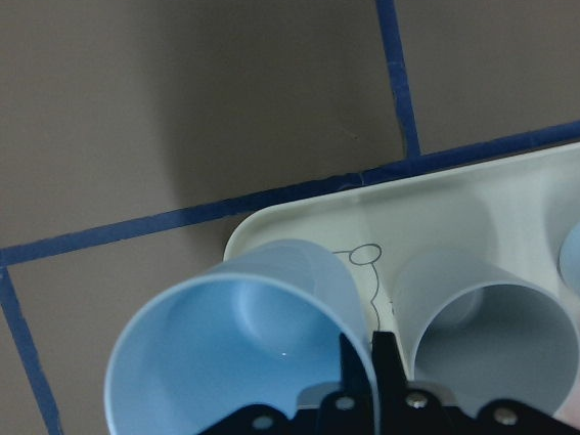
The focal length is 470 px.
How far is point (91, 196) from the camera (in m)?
0.25
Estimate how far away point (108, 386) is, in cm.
14.1
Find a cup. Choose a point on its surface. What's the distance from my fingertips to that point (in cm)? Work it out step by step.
Where the fingertips would meet: pixel (366, 361), depth ≈ 16.0 cm
Cup: pixel (485, 335), depth ≈ 24.6 cm
Forward = object depth - fingertip depth = 24.6 - 16.0 = 8.6 cm
Right of the fingertips ≈ 6.8 cm
Down from the fingertips ≈ 1.7 cm
Distance = √(forward² + right² + down²) = √(8.6² + 6.8² + 1.7²) = 11.1 cm
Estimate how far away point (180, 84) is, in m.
0.25
